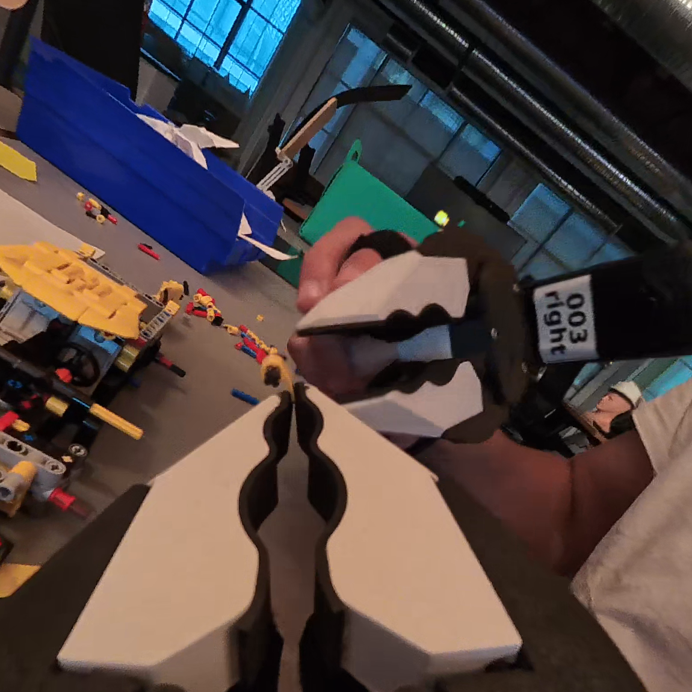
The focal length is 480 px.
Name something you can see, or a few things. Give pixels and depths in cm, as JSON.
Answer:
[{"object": "grey table", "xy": [198, 422], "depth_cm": 31.4}]

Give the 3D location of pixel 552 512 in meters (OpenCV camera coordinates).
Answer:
(0.166, 0.145, 0.398)

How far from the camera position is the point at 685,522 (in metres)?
0.30

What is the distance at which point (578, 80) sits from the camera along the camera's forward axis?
5398 millimetres

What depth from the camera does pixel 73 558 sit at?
0.227ft

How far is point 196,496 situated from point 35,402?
14.2cm

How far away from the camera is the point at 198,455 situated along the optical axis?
0.10 metres

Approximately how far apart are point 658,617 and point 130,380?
1.124 feet

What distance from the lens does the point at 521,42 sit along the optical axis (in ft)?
17.61

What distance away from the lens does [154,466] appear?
0.809ft

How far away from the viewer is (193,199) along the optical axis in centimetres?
57.5

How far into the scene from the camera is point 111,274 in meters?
0.32

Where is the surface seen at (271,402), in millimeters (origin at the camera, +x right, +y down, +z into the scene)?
(-20, 17, 121)
